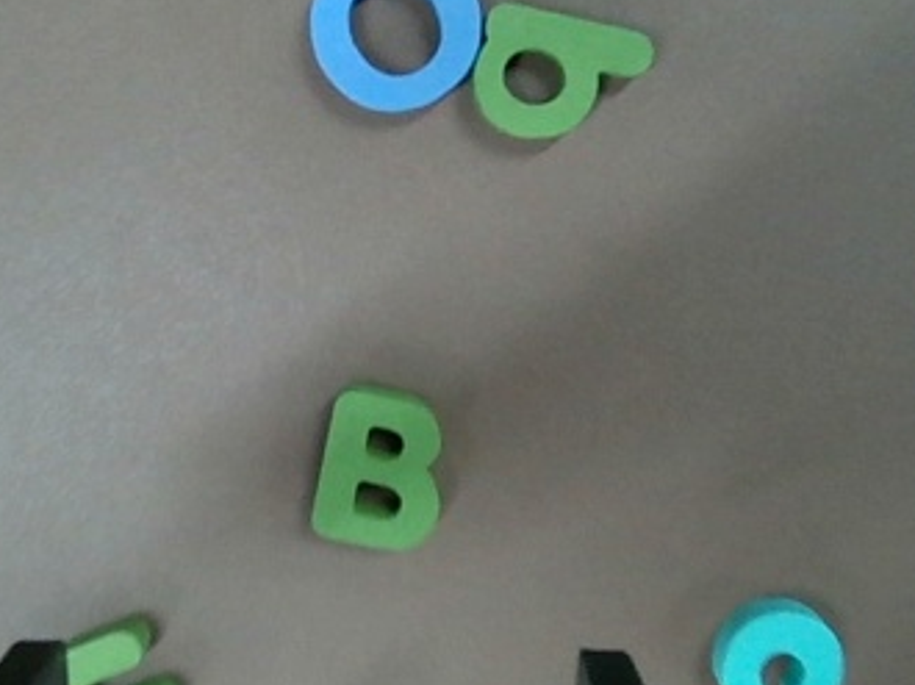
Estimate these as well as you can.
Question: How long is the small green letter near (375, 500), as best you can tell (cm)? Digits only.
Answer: 3.3

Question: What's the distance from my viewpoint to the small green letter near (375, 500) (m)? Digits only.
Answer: 0.224

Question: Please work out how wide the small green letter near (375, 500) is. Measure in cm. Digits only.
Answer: 2.2

